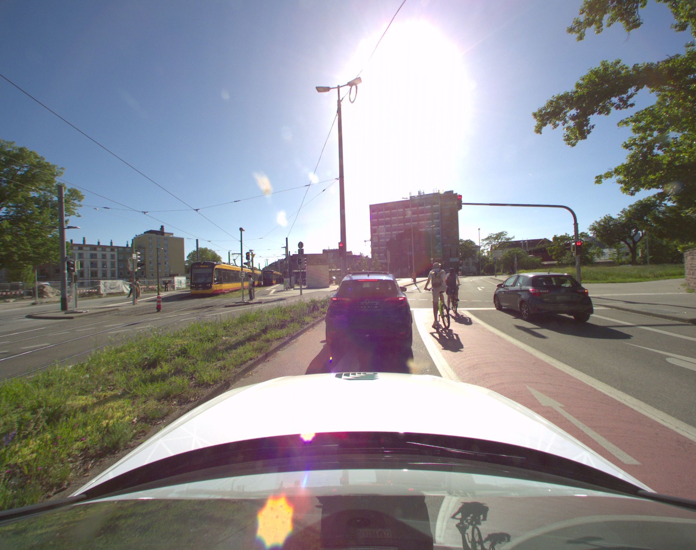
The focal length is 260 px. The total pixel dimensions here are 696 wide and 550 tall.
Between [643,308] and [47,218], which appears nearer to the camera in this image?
[643,308]

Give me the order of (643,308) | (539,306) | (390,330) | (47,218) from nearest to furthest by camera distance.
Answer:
(390,330), (539,306), (643,308), (47,218)

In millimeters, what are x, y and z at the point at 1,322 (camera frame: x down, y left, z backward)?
(2200, 16069, -11901)

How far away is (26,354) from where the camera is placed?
6.04 metres

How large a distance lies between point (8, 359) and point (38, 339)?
8.97ft

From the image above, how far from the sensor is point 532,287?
26.2 ft

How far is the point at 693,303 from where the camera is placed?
997 cm

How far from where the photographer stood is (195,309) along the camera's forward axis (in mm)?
14334

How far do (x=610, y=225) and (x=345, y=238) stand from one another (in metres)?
50.9

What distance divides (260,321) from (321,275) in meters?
25.0

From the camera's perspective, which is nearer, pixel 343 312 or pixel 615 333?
pixel 343 312

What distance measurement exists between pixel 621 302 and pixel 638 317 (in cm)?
379

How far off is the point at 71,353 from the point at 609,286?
90.8 feet

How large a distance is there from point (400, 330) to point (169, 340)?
489cm

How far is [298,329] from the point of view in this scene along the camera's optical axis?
261 inches

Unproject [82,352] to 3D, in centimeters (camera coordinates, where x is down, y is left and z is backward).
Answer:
(179, 624, -600)

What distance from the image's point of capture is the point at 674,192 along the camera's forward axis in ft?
37.1

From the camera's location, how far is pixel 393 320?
4.98 m

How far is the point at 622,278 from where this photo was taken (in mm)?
22256

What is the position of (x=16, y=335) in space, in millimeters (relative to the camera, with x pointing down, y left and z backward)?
(1975, 10855, -8406)

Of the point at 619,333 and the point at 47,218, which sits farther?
the point at 47,218

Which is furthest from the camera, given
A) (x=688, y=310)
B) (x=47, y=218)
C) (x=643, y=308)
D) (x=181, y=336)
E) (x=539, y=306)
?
(x=47, y=218)

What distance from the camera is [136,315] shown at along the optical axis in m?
12.4
